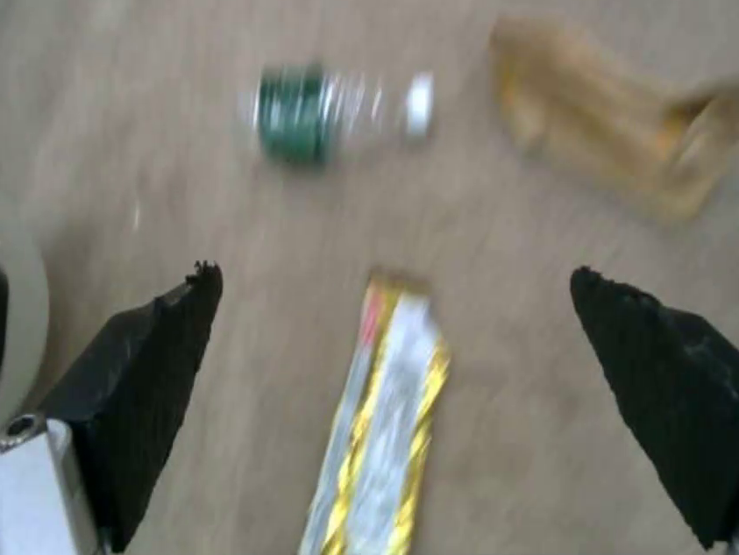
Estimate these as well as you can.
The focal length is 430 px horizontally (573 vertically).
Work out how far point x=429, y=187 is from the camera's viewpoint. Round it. 37 centimetres
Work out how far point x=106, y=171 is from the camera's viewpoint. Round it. 46 centimetres
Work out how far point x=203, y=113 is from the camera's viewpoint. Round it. 45 centimetres
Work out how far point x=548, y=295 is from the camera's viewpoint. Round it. 32 centimetres
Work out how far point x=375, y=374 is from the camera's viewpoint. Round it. 31 centimetres
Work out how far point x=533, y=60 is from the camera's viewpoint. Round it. 34 centimetres
